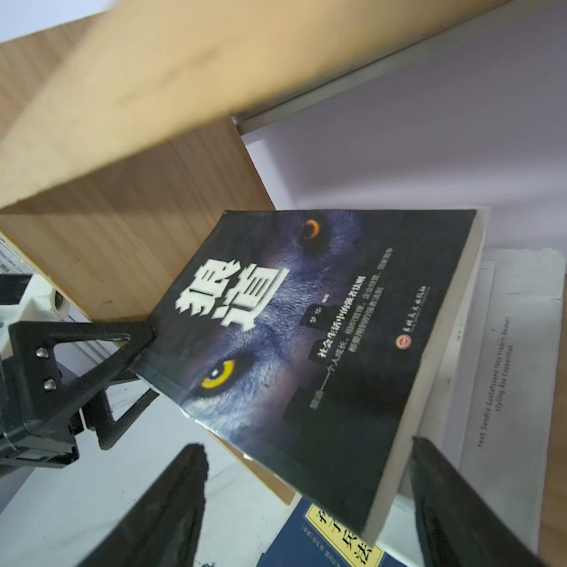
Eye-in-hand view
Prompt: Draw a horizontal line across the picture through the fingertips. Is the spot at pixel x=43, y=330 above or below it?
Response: above

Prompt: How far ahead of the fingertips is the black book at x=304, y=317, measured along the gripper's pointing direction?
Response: 8.3 centimeters

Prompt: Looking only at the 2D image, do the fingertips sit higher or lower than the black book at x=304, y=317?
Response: lower

